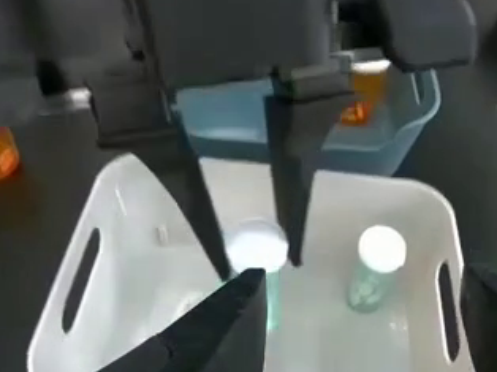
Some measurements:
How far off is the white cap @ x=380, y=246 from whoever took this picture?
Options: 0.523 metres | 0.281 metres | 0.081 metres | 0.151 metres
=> 0.281 metres
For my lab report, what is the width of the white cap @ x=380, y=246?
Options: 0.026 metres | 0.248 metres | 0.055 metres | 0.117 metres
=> 0.026 metres
